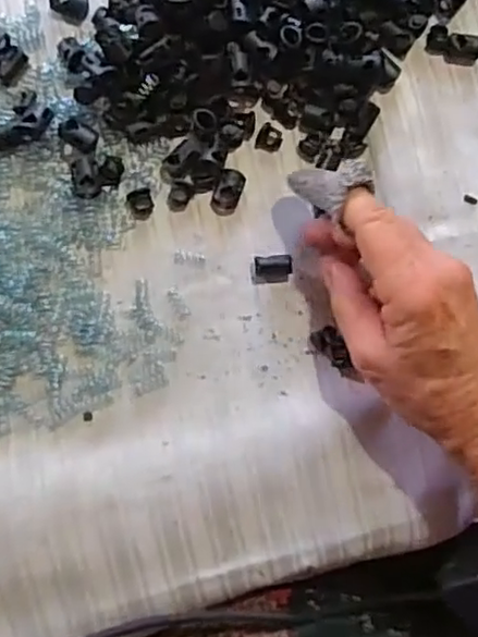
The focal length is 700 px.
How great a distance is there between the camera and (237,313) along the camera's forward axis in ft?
1.21

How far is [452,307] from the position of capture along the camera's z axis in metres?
0.30

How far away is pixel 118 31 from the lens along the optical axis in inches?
13.84

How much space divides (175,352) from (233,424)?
0.05 meters

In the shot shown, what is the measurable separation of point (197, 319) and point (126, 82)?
0.13 metres

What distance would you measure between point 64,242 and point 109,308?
0.04 meters

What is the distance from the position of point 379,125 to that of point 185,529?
23.5cm

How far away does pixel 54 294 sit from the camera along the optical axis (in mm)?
361

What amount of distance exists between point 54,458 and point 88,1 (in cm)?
24.2

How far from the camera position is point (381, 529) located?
36.2 cm

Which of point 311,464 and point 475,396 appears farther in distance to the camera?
point 311,464

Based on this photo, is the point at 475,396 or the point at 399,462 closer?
the point at 475,396

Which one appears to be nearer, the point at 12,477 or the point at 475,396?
the point at 475,396

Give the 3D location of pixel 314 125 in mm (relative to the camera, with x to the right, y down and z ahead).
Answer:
(41, -106, 374)

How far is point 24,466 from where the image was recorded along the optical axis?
356mm

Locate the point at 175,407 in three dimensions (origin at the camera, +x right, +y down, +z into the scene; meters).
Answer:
(-0.032, 0.045, 0.361)

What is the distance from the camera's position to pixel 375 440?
0.36m

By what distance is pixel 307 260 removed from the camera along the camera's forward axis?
1.223 ft

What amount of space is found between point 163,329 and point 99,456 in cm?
7.1

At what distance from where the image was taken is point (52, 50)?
1.214 feet

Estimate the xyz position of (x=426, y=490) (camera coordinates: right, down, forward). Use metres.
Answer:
(0.097, 0.088, 0.360)
